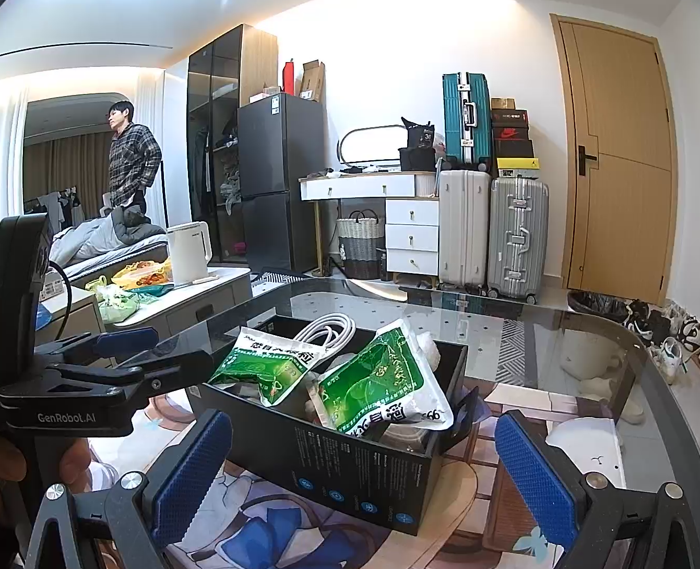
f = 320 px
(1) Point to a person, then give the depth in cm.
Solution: (132, 161), 192 centimetres
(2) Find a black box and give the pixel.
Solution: (337, 475)
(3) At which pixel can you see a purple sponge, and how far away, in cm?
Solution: can't see any purple sponge
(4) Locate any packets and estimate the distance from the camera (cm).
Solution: (266, 363), 20 centimetres
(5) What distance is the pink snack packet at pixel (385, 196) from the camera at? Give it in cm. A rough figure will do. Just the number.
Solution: not in frame
